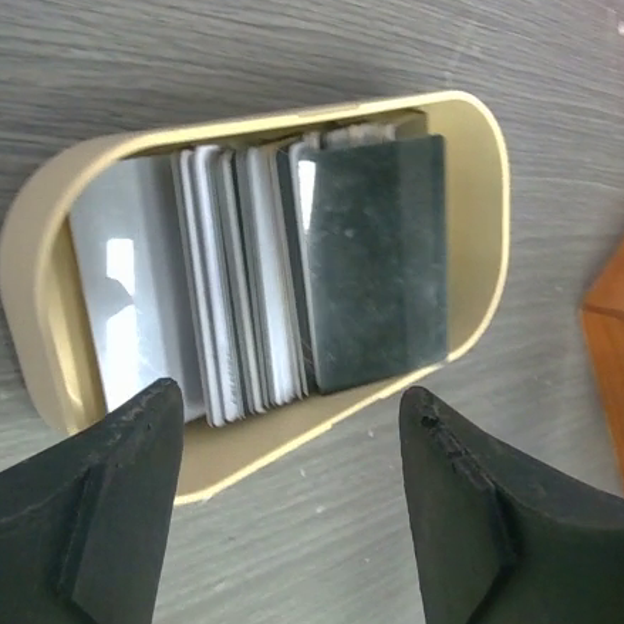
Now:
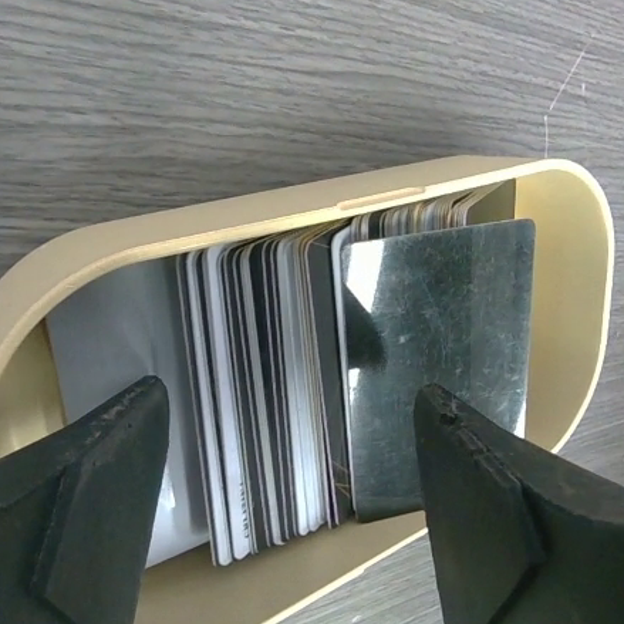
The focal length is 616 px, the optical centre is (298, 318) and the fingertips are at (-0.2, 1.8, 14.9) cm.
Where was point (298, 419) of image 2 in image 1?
[271, 300]
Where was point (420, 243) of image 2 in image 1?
[358, 153]
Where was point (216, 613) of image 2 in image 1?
[211, 462]
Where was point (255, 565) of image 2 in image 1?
[242, 427]
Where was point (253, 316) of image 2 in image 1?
[233, 210]
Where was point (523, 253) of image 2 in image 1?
[437, 163]
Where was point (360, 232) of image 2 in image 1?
[312, 145]
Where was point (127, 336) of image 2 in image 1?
[133, 224]
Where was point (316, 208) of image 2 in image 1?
[279, 115]
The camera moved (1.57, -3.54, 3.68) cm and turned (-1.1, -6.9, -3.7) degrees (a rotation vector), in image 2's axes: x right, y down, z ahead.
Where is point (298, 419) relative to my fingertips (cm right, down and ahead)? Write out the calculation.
In image 1: (271, 300)
Lens distortion: small
Corrected for the turn = (271, 300) rotated by (1.1, 6.9, 3.7) degrees = (347, 289)
Parallax in y = 289 - 419 = -130 px
Pixels from centre = 289 - 318 = -29 px
Depth = (focal length * move down - pixels from centre * move ahead) / parallax = (616 * (-3.54) - (-29) * 3.68) / (-130) = (-2180.64 - (-106.72)) / (-130) = -2073.92 / (-130) = 16.0 cm
Right of the camera = (x - centre x) * depth / focal length = (298 - 298) * 16.0 / 616 = 0.0 cm
Down from the camera = (y - centre y) * depth / focal length = (419 - 318) * 16.0 / 616 = 2.6 cm
Offset = (right, down, depth) - fingertips = (0.0, 2.6, 16.0) - (-0.2, 1.8, 14.9) = (0.2, 0.8, 1.1) cm
Between the fingers? maybe
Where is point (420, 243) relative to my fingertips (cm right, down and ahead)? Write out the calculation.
In image 1: (358, 153)
Lens distortion: small
Corrected for the turn = (358, 153) rotated by (1.1, 6.9, 3.7) degrees = (446, 144)
Parallax in y = 144 - 243 = -99 px
Pixels from centre = 144 - 318 = -174 px
Depth = (focal length * move down - pixels from centre * move ahead) / parallax = (616 * (-3.54) - (-174) * 3.68) / (-99) = (-2180.64 - (-640.32)) / (-99) = -1540.32 / (-99) = 15.6 cm
Right of the camera = (x - centre x) * depth / focal length = (420 - 298) * 15.6 / 616 = 3.1 cm
Down from the camera = (y - centre y) * depth / focal length = (243 - 318) * 15.6 / 616 = -1.9 cm
Offset = (right, down, depth) - fingertips = (3.1, -1.9, 15.6) - (-0.2, 1.8, 14.9) = (3.3, -3.7, 0.7) cm
Between the fingers? no
